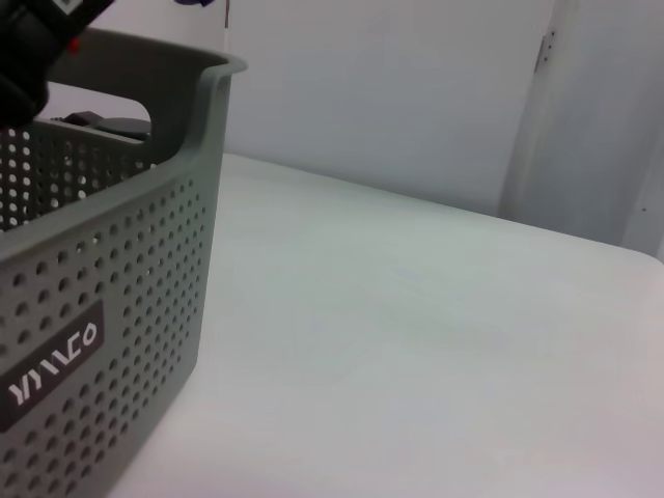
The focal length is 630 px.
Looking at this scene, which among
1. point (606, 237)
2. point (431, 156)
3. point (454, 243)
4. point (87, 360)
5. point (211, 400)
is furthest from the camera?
point (606, 237)

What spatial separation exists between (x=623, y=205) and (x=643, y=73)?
21.0 cm

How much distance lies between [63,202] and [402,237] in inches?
14.83

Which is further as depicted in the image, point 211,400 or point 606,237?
point 606,237

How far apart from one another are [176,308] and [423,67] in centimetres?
58.6

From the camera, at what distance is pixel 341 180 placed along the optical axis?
0.89m

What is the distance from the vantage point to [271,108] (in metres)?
0.89

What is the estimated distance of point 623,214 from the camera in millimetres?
1009

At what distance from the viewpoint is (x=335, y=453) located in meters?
0.35

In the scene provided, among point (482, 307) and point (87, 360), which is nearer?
point (87, 360)

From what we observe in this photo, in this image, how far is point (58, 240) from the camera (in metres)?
0.21

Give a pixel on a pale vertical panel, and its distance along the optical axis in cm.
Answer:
(591, 114), 85.9 cm

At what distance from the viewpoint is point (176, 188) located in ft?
0.97

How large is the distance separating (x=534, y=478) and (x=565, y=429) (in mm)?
63

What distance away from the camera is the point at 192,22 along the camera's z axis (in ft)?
2.63

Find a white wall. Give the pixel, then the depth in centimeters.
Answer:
(395, 92), 83.2 centimeters

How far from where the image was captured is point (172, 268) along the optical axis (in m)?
0.31

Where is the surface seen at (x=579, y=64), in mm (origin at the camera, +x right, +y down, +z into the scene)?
(321, -238, 805)

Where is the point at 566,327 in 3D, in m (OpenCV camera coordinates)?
(0.209, 0.064, 0.550)
